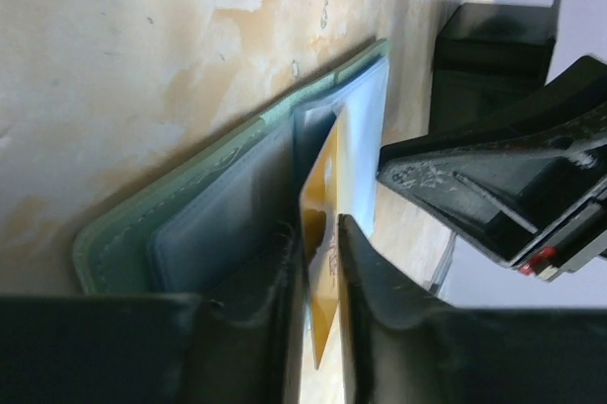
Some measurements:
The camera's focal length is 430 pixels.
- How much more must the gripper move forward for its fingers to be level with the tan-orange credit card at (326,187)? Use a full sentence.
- The forward distance from the fingertips along the approach axis to the tan-orange credit card at (326,187) is 0.5 centimeters.
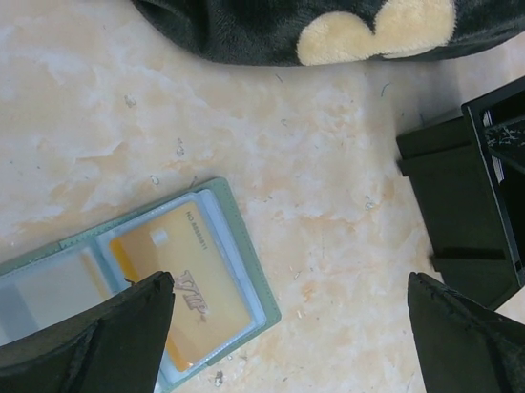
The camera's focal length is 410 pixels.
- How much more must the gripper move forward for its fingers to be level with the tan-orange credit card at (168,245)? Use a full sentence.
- The forward distance from the fingertips along the approach axis to the tan-orange credit card at (168,245) is 6.2 centimeters.
